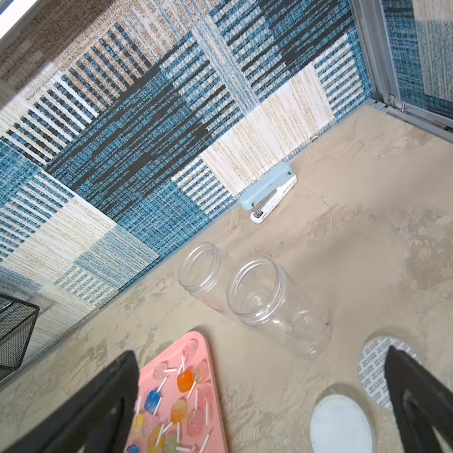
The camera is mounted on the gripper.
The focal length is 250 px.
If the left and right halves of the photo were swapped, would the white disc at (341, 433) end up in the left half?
yes
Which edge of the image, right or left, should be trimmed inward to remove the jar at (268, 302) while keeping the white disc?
left
